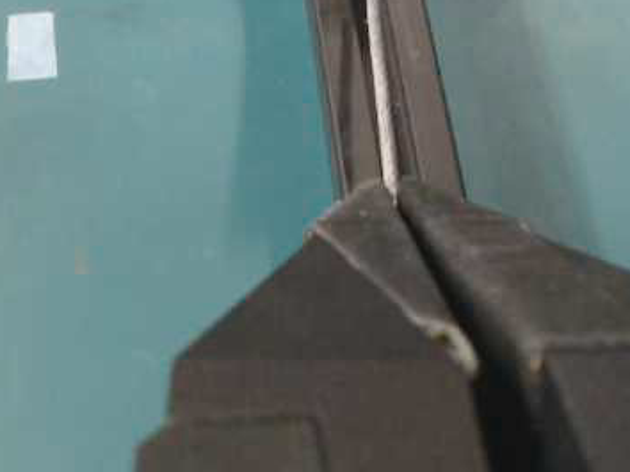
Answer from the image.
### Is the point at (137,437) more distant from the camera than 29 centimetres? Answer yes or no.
No

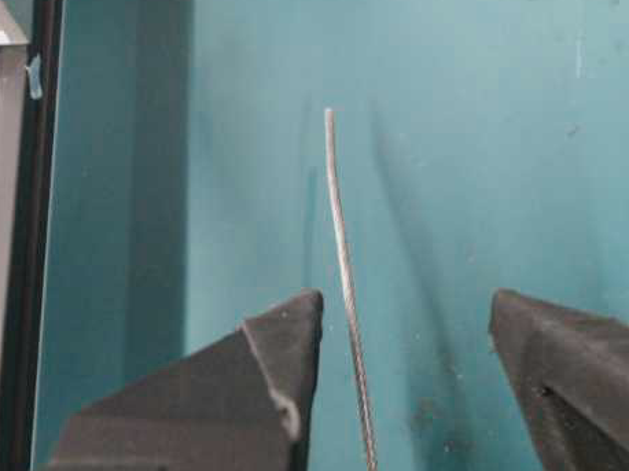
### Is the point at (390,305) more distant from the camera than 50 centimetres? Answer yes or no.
No

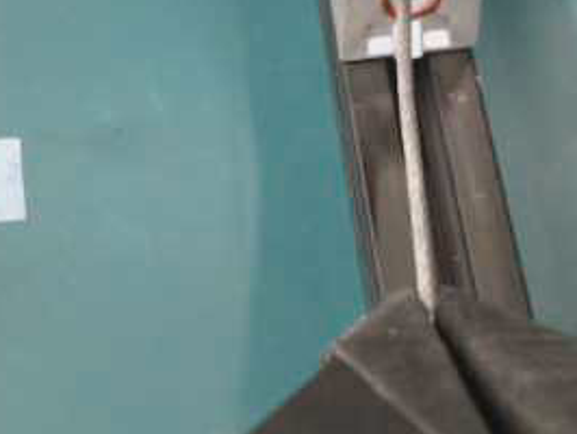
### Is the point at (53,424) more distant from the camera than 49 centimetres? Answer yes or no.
No

